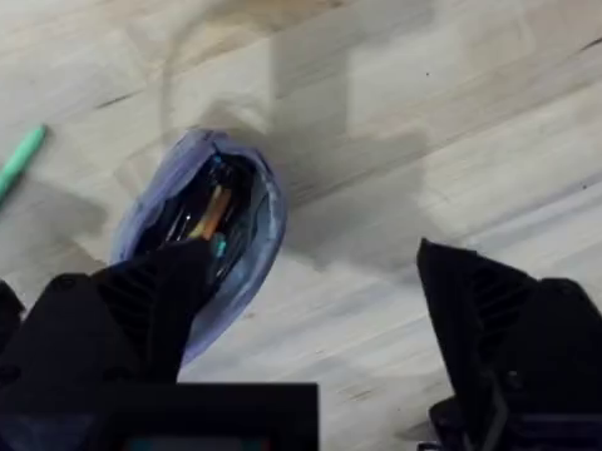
**Question:** From this vantage point, how far off is pixel (391, 229)? Say it as you would aloud.
**Answer:** Forty centimetres.

**Question:** From this vantage point, how far off is pixel (225, 336)? Say it as you would aloud.
**Answer:** Forty-two centimetres.

**Question:** From this vantage point, how far off is the bag at pixel (267, 226)? Say it as you would aloud.
**Answer:** Thirty-one centimetres.

**Question:** From this vantage point, how far off is pixel (11, 142)? Say it as you would aloud.
**Answer:** Thirty-six centimetres.

**Question:** From this vantage point, how far off is pixel (45, 115)? Say it as you would aloud.
**Answer:** Thirty-five centimetres.

**Question:** From this vantage point, how far off is pixel (117, 152)? Say it as you would aloud.
**Answer:** Thirty-six centimetres.

**Question:** Distance between pixel (45, 115) and pixel (590, 124) please
Say it as you would aloud.
**Answer:** Forty-five centimetres.

**Question:** Find the depth of pixel (289, 130). Say it as you would aloud.
**Answer:** Thirty-seven centimetres.

